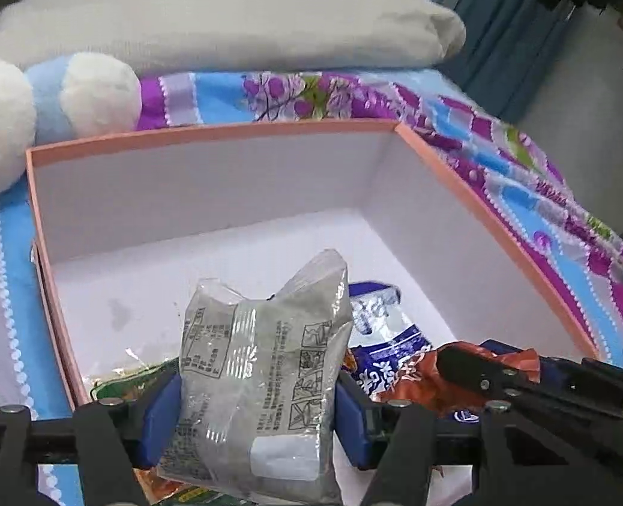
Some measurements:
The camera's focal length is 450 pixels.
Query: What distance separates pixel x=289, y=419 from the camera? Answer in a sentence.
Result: The camera is separated from pixel x=289, y=419 by 0.131 metres.
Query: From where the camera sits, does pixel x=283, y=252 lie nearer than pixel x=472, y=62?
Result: Yes.
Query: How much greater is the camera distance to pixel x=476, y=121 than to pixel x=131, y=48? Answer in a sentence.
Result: Along the optical axis, pixel x=476, y=121 is offset behind pixel x=131, y=48 by 0.322 metres.
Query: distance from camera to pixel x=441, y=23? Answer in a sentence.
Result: Measured from the camera, pixel x=441, y=23 is 0.942 metres away.
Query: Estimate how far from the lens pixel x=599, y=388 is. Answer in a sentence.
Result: Judging by eye, pixel x=599, y=388 is 0.199 metres from the camera.
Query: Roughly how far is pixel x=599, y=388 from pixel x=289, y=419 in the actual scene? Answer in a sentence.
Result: Pixel x=599, y=388 and pixel x=289, y=419 sit about 0.180 metres from each other.
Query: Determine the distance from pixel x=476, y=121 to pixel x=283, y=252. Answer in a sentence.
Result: Pixel x=283, y=252 lies at a distance from pixel x=476, y=121 of about 0.563 metres.
